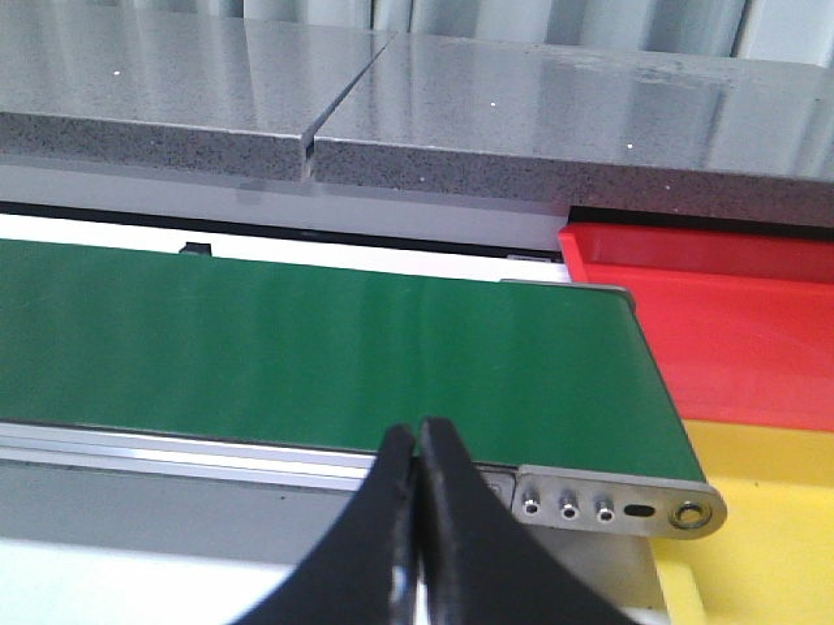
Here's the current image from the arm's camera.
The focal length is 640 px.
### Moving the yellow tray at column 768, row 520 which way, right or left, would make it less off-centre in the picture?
left

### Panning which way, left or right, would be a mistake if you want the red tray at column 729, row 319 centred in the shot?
left

